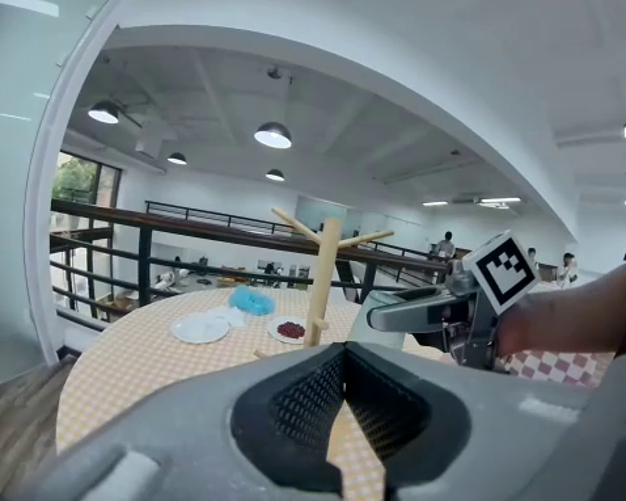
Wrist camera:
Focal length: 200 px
(1) Please report the distance between the lens and the spot at pixel (303, 72). In feet, please.
Solution: 8.8
(2) For this image, determine the depth of the spot at pixel (309, 109). In feet, please.
Solution: 12.4
(3) please estimate depth for the spot at pixel (176, 337)
In feet, please.
Solution: 1.4
(4) Is the spot at pixel (477, 257) set back farther from the camera than the spot at pixel (507, 137)?
Solution: No.
(5) Please determine how far apart the spot at pixel (507, 137) and the spot at pixel (363, 129) are. In feet, please.
Solution: 11.0
(6) Nearer to camera: the spot at pixel (363, 129), or the spot at pixel (263, 253)?
Solution: spot at pixel (363, 129)
